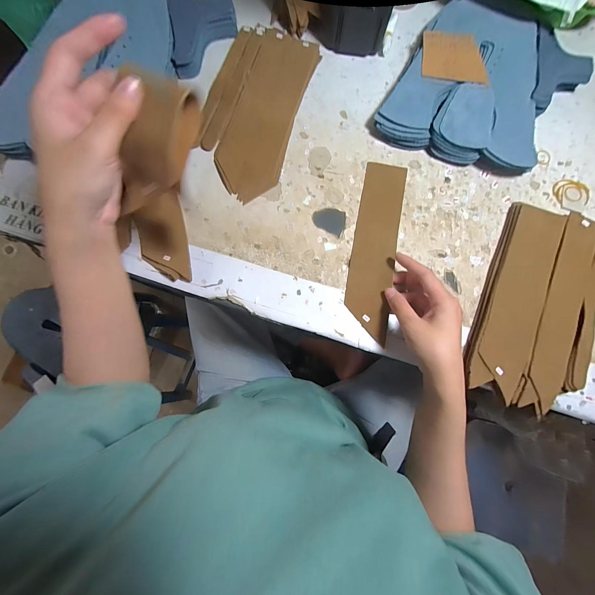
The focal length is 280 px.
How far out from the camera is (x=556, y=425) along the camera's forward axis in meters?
0.61

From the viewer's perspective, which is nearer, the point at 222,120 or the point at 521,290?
the point at 521,290

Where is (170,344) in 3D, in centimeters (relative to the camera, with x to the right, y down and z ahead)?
(-53.6, 20.0, 118.2)

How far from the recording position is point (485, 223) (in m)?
0.37

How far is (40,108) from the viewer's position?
0.18 meters

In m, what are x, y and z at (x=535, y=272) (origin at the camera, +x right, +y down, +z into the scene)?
(0.284, -0.030, 0.334)

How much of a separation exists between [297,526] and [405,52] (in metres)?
0.57

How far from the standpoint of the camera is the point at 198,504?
16.6 cm

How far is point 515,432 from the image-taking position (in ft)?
1.99

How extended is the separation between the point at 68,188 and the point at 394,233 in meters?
0.33

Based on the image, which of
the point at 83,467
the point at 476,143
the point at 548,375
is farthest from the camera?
the point at 476,143

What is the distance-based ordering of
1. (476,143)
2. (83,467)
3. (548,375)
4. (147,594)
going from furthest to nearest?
(476,143) → (548,375) → (83,467) → (147,594)

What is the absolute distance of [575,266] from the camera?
335 millimetres

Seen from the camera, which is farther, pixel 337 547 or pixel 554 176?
pixel 554 176

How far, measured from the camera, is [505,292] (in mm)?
329

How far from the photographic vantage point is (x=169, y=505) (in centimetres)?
16.1

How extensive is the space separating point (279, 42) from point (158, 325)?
3.507 ft

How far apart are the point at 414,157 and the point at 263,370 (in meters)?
0.41

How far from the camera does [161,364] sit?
1.17m

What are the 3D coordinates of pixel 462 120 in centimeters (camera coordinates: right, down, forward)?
(21.3, -22.9, 36.2)

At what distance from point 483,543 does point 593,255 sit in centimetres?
34.8

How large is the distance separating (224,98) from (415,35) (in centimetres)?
29.9

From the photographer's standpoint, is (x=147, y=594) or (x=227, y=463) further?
(x=227, y=463)
